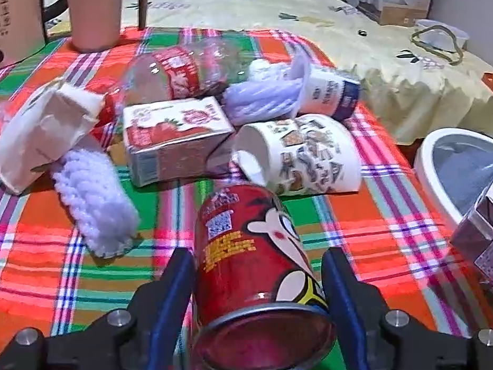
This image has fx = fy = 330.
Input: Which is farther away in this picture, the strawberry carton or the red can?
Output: the strawberry carton
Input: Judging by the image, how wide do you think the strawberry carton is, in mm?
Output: 70 millimeters
